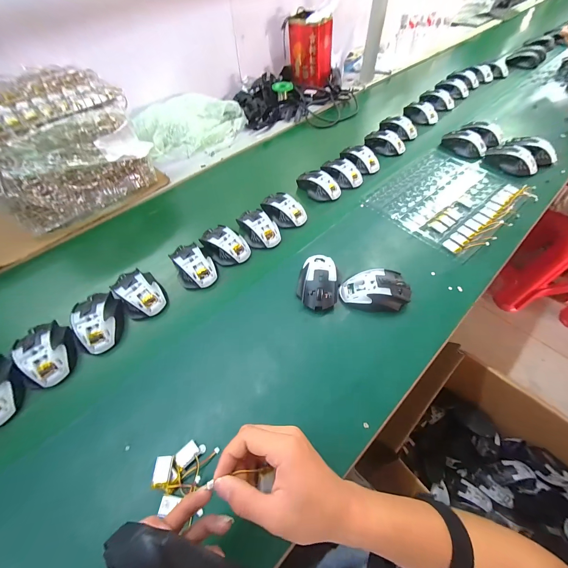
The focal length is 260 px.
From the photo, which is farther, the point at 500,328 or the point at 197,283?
the point at 500,328

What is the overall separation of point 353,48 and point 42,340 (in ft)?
4.827

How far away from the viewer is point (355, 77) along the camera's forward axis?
1.011 meters

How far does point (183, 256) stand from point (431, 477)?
0.969 m

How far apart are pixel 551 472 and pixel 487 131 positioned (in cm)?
97.7

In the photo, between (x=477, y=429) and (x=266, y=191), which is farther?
(x=266, y=191)

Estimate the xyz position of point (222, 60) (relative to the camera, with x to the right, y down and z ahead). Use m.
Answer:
(-0.209, -0.764, 0.889)

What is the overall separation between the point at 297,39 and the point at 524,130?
77.2 centimetres

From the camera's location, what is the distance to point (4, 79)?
570 mm

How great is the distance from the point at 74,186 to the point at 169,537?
0.641m

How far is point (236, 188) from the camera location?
1.254m

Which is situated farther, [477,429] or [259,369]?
[477,429]

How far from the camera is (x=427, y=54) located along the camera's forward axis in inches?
44.93

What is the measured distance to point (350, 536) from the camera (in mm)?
222

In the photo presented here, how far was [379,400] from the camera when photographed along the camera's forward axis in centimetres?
42.0

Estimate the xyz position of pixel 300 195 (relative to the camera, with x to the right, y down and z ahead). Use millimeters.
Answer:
(40, -221, 653)

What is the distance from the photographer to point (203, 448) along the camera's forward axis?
34.6 centimetres

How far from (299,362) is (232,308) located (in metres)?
0.149

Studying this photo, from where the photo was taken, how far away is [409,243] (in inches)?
20.78

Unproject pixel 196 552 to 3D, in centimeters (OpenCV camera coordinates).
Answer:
(-6.5, 19.8, 19.2)

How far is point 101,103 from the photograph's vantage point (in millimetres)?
524

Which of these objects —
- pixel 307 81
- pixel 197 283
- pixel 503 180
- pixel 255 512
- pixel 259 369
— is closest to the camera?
pixel 255 512

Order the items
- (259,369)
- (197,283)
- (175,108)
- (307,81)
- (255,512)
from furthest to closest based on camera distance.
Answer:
(307,81)
(175,108)
(197,283)
(259,369)
(255,512)
